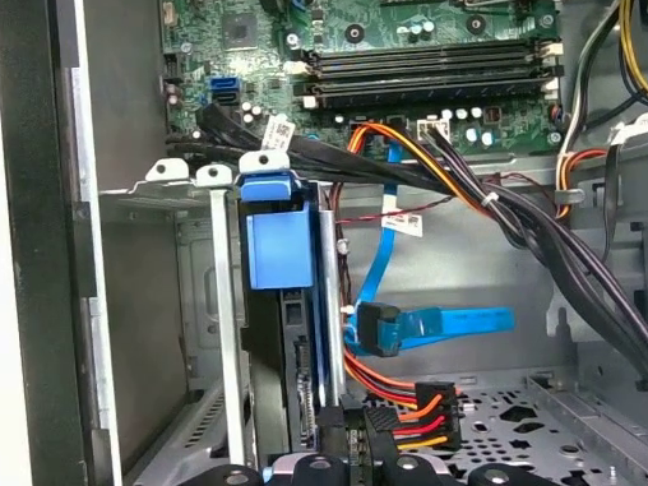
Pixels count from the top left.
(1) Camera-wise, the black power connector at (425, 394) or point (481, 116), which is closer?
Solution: the black power connector at (425, 394)
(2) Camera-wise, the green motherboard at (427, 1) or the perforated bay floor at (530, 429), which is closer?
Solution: the perforated bay floor
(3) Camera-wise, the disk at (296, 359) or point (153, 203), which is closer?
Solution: the disk at (296, 359)
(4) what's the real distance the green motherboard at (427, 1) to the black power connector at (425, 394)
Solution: 0.238 metres
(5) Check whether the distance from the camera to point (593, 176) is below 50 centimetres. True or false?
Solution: true
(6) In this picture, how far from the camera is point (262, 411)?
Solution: 0.183 metres
